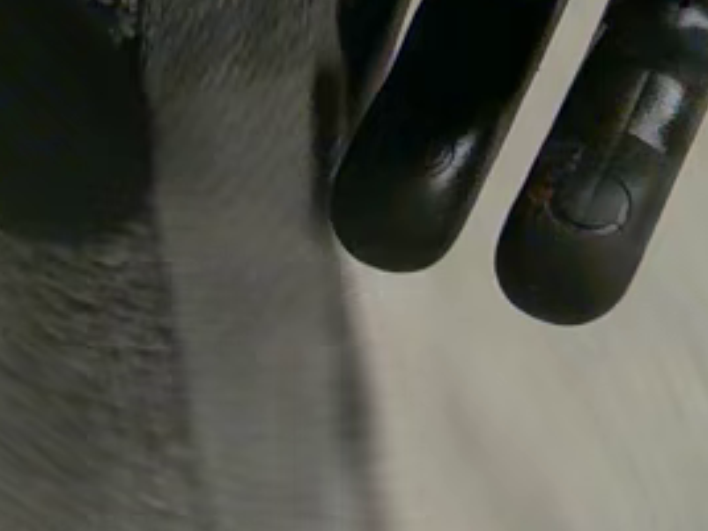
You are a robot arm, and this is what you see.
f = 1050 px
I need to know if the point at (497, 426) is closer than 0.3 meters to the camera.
No.
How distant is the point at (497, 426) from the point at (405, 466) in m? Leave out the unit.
0.055
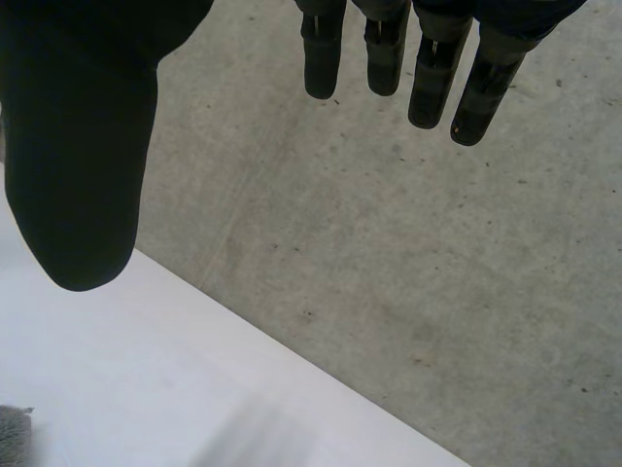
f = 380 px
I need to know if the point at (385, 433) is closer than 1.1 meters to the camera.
Yes.
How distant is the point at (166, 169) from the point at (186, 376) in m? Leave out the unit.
0.408
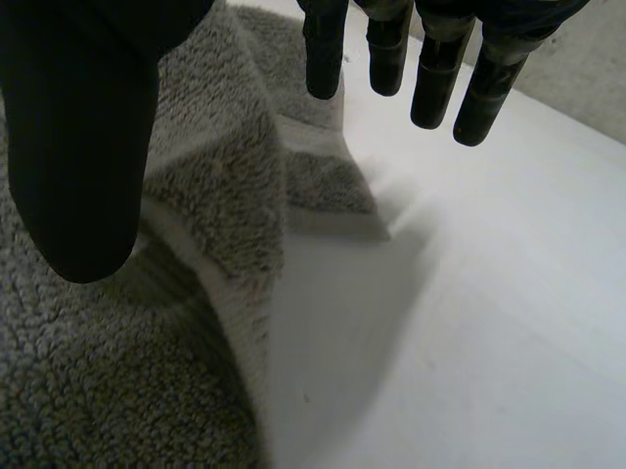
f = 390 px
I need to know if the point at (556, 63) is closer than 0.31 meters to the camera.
No.
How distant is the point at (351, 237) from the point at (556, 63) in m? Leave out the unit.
0.463
